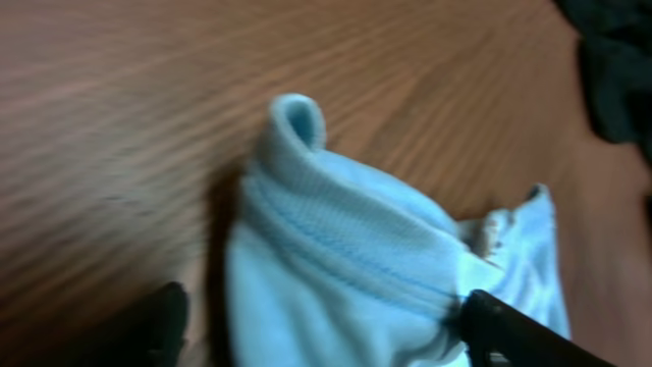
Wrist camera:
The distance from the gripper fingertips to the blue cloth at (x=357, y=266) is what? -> about 0.014 meters
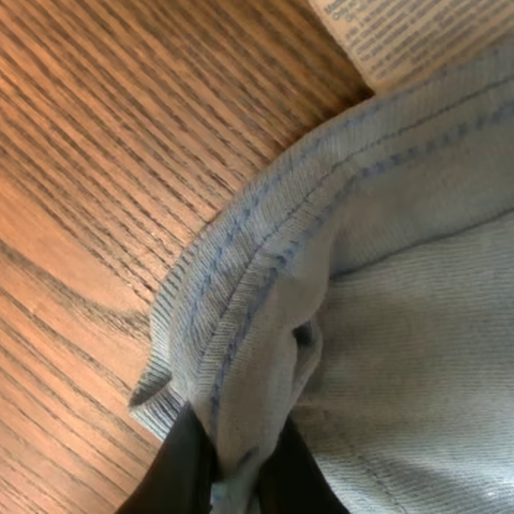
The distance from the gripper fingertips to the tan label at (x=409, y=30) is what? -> about 0.076 meters
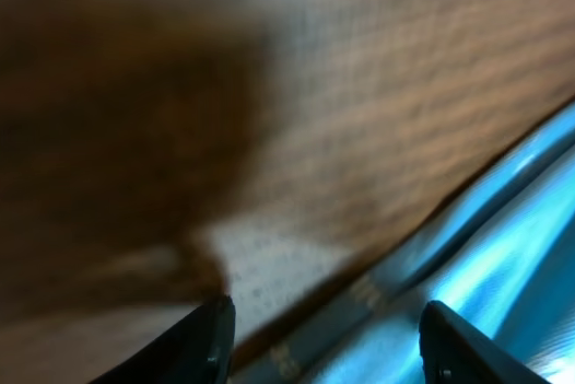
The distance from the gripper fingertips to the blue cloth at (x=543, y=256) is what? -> about 0.078 meters
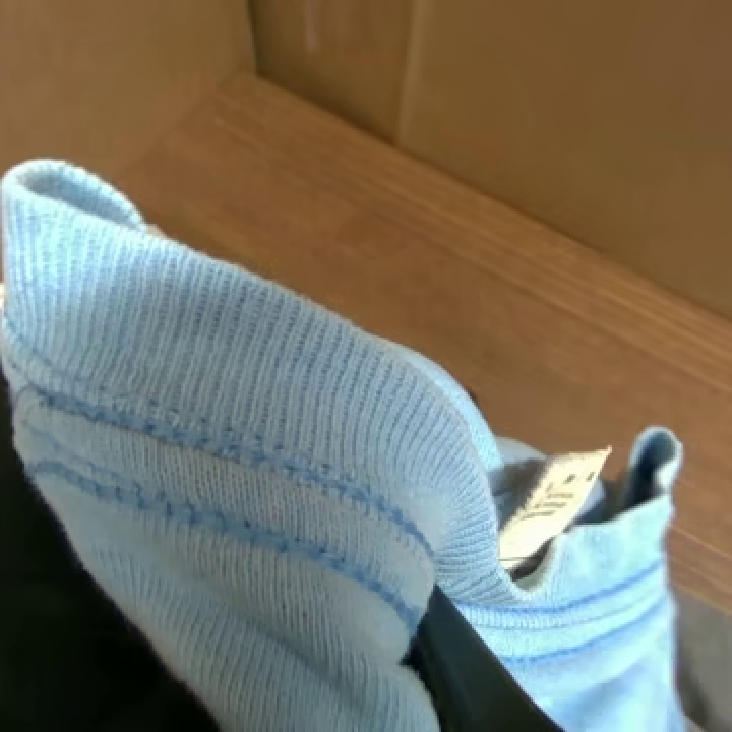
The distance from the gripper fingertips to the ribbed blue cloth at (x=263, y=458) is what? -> about 0.033 meters
